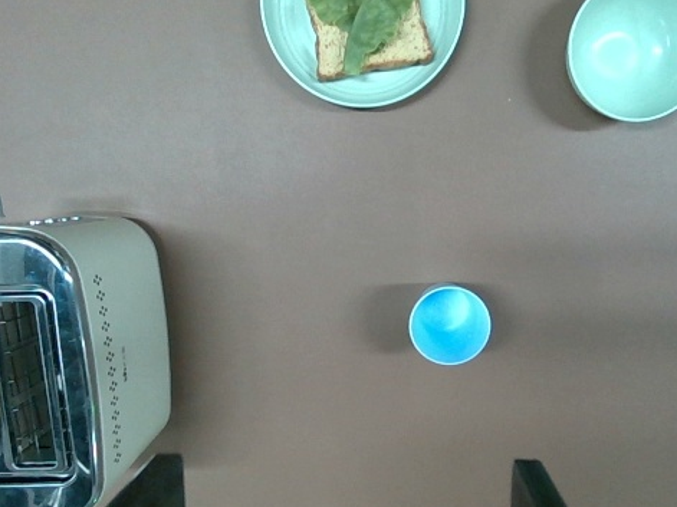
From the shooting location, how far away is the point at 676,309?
0.582 metres

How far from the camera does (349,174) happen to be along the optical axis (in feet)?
1.946

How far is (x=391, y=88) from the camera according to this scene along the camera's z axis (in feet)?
1.859

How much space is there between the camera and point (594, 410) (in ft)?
1.978

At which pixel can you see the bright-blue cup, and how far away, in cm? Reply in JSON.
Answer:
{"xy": [450, 325], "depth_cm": 59.0}

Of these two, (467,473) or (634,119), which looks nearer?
(634,119)

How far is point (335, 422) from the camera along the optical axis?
0.628 metres

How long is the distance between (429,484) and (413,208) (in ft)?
1.048

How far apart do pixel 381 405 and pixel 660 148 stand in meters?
0.410

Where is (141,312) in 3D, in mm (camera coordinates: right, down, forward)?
(-188, 57, 549)

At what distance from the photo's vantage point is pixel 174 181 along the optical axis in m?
0.608

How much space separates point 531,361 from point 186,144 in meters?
0.441

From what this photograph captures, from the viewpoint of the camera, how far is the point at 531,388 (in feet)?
1.987

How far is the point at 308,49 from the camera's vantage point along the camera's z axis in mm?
571

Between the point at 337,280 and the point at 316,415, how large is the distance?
0.158m

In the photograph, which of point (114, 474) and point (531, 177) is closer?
point (114, 474)

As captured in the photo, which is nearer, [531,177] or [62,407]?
[62,407]

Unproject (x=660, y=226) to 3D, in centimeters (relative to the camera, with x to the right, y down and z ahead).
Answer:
(34.6, -3.0, 57.3)
